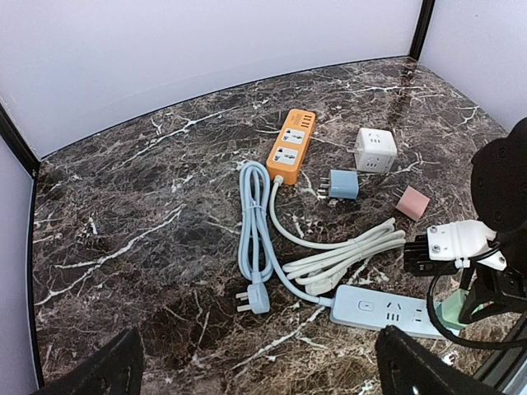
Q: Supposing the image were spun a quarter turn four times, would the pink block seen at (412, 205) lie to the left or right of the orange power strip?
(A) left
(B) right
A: B
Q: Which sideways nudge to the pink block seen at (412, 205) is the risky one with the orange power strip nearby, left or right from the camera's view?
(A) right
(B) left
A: B
